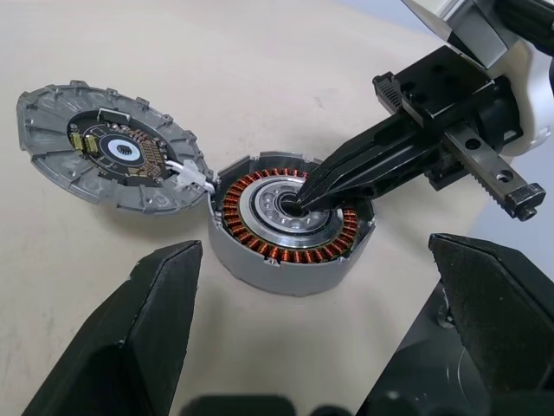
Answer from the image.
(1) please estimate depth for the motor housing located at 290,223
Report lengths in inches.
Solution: 6.8in
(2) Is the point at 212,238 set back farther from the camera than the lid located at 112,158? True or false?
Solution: True
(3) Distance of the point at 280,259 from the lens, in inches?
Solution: 6.4in
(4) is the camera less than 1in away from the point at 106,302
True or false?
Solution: False
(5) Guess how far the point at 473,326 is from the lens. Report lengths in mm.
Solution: 81mm
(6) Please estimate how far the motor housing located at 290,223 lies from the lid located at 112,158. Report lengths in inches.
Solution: 3.5in
